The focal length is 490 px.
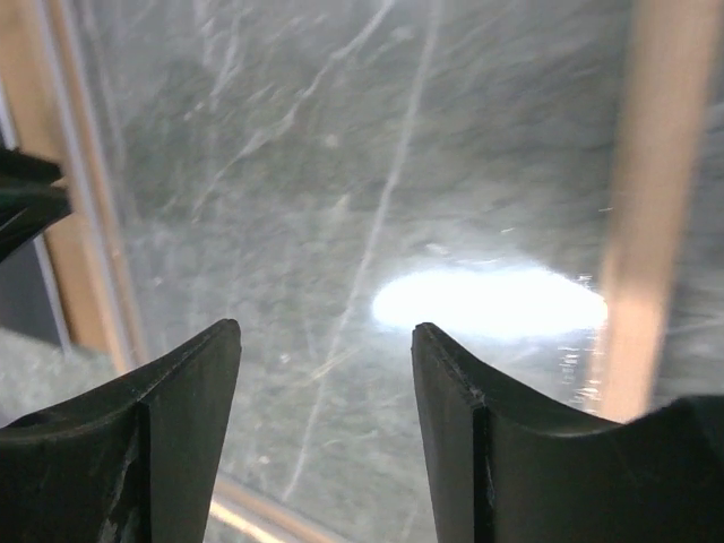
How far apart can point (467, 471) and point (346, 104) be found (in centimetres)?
16.6

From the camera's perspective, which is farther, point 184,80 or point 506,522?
point 184,80

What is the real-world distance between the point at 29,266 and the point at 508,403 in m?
0.468

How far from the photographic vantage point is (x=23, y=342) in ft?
1.651

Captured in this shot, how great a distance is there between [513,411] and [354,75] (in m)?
0.164

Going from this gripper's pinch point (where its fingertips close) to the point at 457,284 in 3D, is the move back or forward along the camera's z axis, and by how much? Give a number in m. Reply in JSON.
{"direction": "forward", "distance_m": 0.062}

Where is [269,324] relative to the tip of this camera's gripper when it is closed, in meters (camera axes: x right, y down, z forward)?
(-0.043, 0.013, 0.135)

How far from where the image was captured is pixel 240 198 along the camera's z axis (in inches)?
10.30

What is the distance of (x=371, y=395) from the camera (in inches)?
10.23

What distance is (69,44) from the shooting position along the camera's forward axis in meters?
0.294

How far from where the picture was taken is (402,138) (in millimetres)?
201

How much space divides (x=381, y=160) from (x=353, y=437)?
0.158m

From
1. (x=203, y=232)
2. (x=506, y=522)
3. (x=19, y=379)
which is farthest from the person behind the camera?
(x=19, y=379)

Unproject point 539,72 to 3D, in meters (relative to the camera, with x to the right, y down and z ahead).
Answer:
(0.060, -0.067, 0.167)

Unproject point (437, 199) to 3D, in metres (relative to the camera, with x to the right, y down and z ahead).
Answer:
(0.031, -0.030, 0.203)

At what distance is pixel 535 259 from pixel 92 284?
34.0cm

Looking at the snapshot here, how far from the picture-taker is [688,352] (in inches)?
6.81

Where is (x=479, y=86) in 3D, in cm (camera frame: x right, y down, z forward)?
(4.2, -6.7, 17.9)

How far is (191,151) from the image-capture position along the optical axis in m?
0.269

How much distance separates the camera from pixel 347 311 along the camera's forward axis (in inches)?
9.81

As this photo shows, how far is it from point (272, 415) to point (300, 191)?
15.3 cm

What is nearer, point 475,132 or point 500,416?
point 500,416

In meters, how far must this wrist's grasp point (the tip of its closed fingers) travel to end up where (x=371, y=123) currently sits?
0.100

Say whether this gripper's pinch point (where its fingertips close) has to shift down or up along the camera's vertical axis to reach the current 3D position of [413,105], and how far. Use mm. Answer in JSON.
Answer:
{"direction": "up", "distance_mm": 83}

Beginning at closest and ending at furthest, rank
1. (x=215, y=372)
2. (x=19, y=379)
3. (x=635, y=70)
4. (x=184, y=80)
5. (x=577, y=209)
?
1. (x=215, y=372)
2. (x=635, y=70)
3. (x=577, y=209)
4. (x=184, y=80)
5. (x=19, y=379)

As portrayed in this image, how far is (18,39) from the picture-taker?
320 millimetres

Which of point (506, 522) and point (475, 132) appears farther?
point (475, 132)
